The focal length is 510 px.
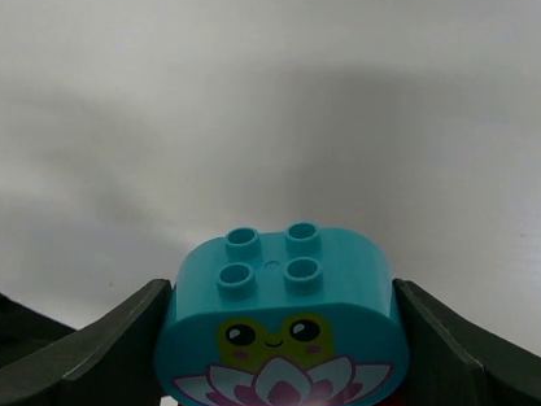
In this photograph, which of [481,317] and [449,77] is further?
[481,317]

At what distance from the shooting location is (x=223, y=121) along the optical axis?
26.0cm

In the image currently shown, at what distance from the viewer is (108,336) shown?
99 millimetres

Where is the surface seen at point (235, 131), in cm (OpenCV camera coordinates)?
(-1.7, -3.6, 26.0)

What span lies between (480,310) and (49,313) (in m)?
0.318

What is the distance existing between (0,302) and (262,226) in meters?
0.126

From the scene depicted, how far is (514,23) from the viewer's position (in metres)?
0.186

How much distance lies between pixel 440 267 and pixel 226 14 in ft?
0.504

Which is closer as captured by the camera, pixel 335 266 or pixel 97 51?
pixel 335 266

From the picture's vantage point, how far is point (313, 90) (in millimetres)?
232

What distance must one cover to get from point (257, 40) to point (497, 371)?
19.3cm

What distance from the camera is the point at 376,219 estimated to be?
23.9cm

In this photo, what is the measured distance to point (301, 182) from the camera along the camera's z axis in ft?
0.825

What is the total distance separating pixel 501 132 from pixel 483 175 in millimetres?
19

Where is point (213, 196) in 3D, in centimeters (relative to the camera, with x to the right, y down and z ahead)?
(-3.1, -0.3, 28.0)

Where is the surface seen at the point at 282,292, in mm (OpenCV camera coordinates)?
(3, 21, 122)

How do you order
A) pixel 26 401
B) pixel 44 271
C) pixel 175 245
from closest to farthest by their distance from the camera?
pixel 26 401 < pixel 175 245 < pixel 44 271

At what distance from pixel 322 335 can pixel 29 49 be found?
274 mm

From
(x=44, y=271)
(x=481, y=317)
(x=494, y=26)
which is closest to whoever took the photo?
(x=494, y=26)

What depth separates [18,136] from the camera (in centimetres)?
34.0

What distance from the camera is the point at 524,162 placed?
0.655 ft

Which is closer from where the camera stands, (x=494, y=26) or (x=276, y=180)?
(x=494, y=26)

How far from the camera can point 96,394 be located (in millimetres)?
86
